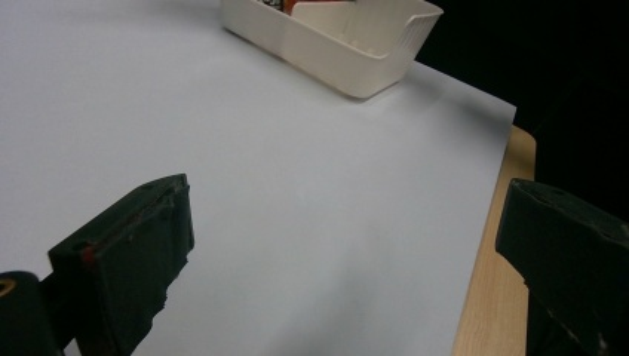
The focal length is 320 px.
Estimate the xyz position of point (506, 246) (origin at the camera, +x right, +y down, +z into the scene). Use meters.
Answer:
(0.050, 0.018, 0.084)

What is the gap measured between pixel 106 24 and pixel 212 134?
0.664 ft

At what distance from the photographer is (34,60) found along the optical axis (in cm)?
25.2

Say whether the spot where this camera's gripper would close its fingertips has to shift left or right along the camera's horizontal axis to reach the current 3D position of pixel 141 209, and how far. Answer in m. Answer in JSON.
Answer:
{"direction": "left", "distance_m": 0.047}

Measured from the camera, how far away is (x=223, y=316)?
0.15m

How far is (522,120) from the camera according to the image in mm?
482

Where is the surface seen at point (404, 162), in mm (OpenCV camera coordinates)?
(79, -14, 283)

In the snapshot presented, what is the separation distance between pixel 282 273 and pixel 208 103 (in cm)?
16.7

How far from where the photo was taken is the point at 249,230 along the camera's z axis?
0.19m

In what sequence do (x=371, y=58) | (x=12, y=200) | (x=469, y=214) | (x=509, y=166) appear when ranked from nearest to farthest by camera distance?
(x=12, y=200)
(x=469, y=214)
(x=371, y=58)
(x=509, y=166)

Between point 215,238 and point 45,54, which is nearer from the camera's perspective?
point 215,238

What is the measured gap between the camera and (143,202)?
7.3cm

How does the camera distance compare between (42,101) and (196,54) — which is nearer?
(42,101)

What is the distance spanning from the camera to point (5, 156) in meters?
0.18

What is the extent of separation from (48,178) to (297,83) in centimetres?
23.0

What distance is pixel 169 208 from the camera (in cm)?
7.5

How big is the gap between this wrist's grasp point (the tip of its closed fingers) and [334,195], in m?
0.12

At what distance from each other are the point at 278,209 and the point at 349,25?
1.067 feet

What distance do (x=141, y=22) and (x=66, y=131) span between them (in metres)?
0.20

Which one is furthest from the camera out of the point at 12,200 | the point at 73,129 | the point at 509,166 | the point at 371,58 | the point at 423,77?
the point at 423,77

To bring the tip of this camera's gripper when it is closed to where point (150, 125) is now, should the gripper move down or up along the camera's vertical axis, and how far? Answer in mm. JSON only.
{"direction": "up", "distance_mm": 46}

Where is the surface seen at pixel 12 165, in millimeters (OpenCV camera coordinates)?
(-167, -7, 177)

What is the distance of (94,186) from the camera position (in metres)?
0.18

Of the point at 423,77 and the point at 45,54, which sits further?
the point at 423,77

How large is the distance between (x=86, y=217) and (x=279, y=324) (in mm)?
114

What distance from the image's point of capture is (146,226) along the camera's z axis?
67 millimetres

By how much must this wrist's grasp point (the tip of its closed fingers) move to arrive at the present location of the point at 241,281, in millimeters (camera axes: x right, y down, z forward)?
(-47, 44, 49)
